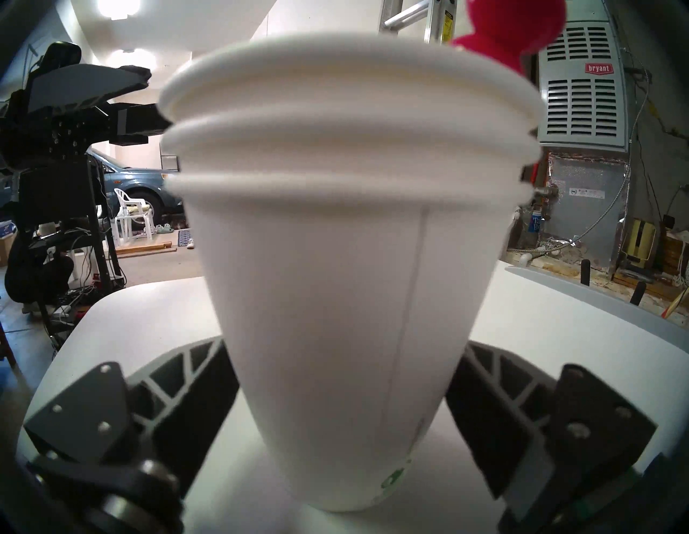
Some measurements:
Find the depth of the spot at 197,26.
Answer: 317.8 centimeters
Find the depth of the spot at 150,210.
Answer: 410.3 centimeters
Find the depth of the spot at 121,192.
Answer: 382.7 centimeters
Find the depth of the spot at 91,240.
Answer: 126.7 centimeters
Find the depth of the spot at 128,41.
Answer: 309.4 centimeters
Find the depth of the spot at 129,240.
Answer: 370.5 centimeters
